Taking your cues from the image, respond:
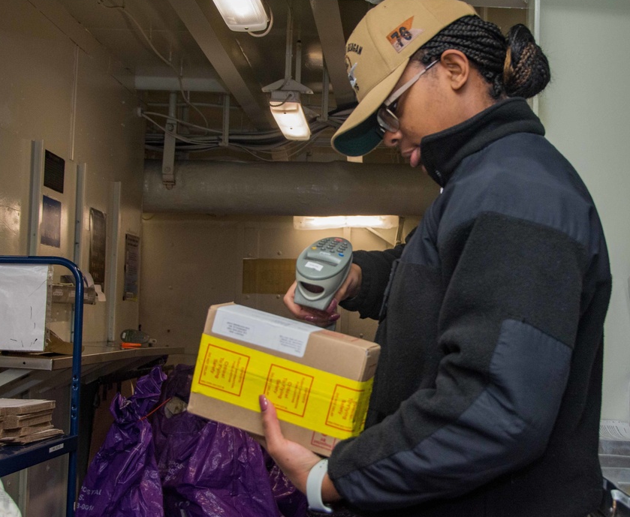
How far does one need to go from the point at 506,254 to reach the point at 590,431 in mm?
318

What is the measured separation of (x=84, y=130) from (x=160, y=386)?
1.56 m

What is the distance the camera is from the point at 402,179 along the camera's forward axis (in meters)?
4.53

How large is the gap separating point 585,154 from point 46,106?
2.60 m

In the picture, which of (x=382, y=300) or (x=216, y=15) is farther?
(x=216, y=15)

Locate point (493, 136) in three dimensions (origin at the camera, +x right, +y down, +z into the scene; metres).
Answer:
(0.24, -0.17, 0.91)

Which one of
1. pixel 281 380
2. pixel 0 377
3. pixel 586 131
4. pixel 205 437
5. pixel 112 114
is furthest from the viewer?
pixel 112 114

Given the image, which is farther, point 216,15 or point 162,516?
point 216,15

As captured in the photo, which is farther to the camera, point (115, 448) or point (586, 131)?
point (115, 448)

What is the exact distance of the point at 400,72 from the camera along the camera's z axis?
3.29ft

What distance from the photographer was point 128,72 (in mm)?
4315

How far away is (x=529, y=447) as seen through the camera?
30.0 inches

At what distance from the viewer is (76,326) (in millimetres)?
2405

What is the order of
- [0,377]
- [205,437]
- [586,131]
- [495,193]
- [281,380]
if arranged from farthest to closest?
[205,437] → [0,377] → [586,131] → [281,380] → [495,193]

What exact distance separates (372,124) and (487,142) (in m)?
0.27

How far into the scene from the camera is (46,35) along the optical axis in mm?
3197

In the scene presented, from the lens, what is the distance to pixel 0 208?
9.17ft

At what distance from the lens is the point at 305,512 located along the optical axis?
11.2ft

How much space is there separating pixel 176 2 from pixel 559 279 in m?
2.59

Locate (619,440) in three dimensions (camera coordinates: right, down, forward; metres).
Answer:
(0.64, 0.38, 1.42)

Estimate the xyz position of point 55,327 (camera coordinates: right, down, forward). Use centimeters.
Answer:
(-129, 34, 332)

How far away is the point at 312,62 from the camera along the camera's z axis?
13.8 ft

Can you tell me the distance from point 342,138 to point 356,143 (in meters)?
0.08
